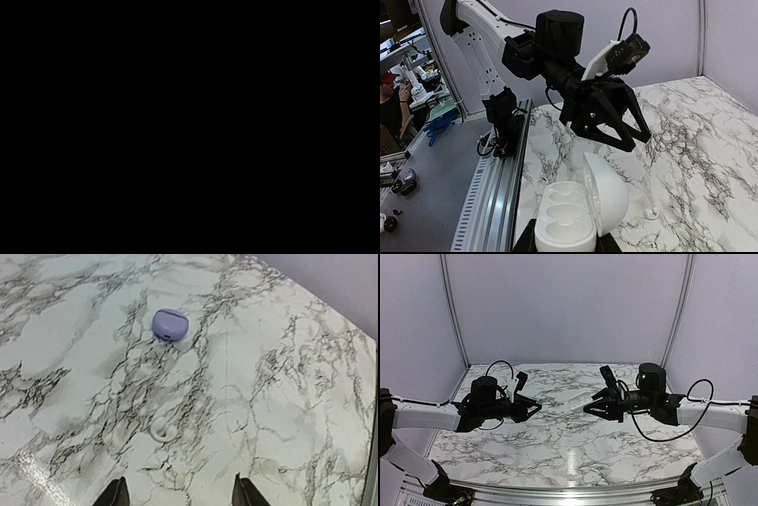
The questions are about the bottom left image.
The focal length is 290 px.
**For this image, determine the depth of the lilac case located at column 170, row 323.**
about 14.7 in

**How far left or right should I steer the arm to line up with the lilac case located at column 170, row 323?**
left 0.5 in

